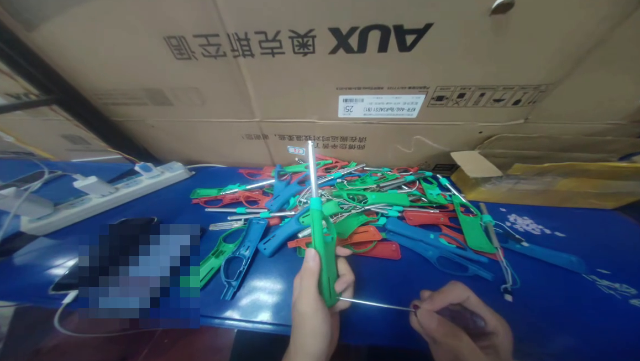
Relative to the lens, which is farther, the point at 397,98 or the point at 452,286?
the point at 397,98

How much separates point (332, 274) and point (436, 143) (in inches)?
15.19

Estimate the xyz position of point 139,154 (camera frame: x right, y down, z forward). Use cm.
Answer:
(-53.8, -9.9, 53.8)

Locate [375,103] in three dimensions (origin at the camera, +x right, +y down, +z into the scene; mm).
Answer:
(99, -180, 320)

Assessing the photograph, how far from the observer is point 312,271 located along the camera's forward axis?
0.601ft

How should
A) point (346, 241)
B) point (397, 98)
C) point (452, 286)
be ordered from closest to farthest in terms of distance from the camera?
point (452, 286), point (346, 241), point (397, 98)

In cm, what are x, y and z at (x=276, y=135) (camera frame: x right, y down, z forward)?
(-9.9, -13.7, 40.9)

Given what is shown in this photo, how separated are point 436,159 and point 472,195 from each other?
0.125 m

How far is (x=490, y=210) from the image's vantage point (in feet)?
1.186

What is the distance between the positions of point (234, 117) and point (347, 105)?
0.781 feet

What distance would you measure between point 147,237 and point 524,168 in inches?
24.79

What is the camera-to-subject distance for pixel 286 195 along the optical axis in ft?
1.166

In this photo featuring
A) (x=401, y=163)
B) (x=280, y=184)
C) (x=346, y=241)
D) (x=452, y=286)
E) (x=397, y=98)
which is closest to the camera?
(x=452, y=286)

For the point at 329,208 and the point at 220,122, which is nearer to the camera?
the point at 329,208

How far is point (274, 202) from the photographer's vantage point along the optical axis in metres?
0.343

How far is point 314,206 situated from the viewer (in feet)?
0.725

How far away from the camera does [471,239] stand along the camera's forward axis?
0.945ft

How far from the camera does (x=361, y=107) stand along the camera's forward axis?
32.8cm

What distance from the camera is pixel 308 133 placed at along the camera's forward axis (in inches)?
15.51

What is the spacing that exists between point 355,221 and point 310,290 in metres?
0.169

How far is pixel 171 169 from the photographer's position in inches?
17.91

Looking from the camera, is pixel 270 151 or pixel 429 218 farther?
pixel 270 151

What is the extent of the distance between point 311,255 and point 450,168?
1.468 feet
